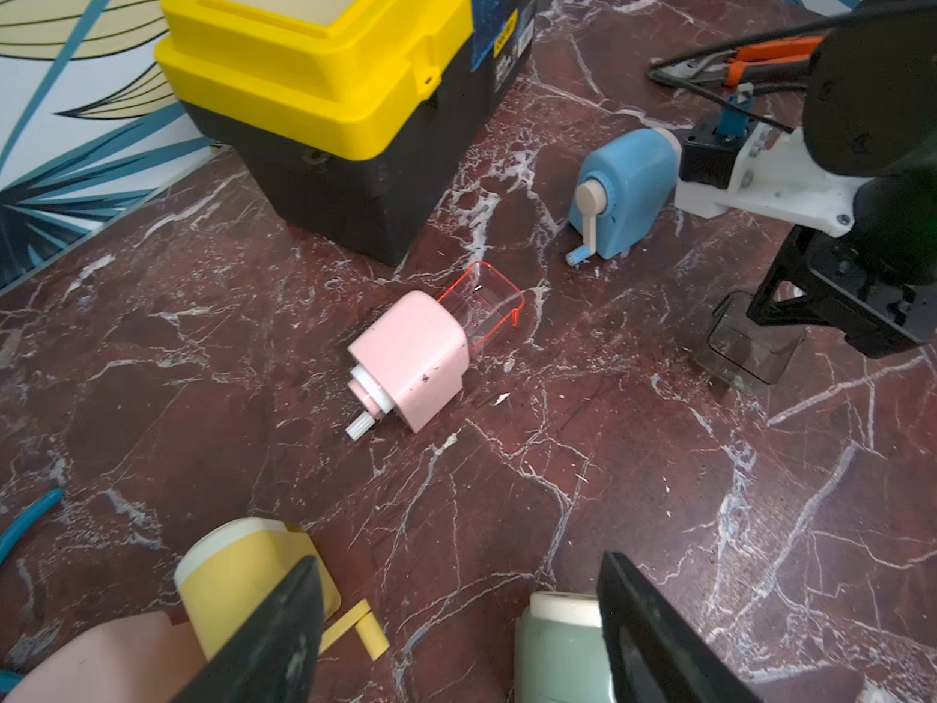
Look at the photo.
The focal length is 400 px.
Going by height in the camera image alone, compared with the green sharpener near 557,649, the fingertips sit higher.
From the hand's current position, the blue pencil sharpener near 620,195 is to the right.
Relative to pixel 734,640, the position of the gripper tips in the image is higher.
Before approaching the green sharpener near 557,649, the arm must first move 4.4 centimeters right and 11.4 centimeters down.
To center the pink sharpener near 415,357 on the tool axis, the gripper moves 2.8 centimeters left and 3.5 centimeters down.
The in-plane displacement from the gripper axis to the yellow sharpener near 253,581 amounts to 10.4 centimeters left and 10.5 centimeters down.
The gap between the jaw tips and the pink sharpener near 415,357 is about 16.4 centimeters.
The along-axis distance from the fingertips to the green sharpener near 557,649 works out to 4.3 centimeters.
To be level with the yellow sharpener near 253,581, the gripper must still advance 6.7 centimeters.
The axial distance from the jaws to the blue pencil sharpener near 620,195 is 25.9 centimeters.
